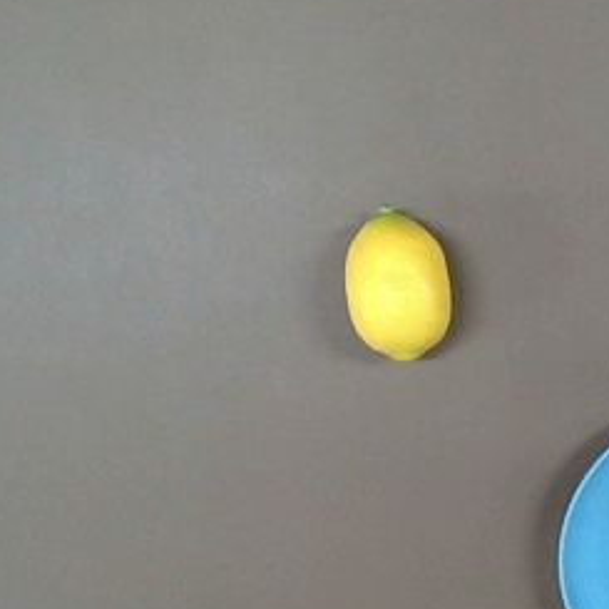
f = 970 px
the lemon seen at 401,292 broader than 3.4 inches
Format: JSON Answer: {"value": false}
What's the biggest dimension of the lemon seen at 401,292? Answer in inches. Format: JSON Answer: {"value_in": 3.4}
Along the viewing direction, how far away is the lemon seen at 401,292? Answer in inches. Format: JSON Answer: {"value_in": 22.0}
